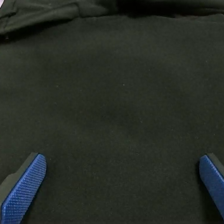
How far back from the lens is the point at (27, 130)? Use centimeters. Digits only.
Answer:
12.0
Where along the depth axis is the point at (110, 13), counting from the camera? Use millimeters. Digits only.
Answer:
173
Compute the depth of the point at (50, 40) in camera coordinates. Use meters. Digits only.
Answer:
0.160
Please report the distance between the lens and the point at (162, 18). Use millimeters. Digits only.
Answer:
156
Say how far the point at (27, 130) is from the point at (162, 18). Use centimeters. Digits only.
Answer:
15.6
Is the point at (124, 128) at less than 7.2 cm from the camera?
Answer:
no
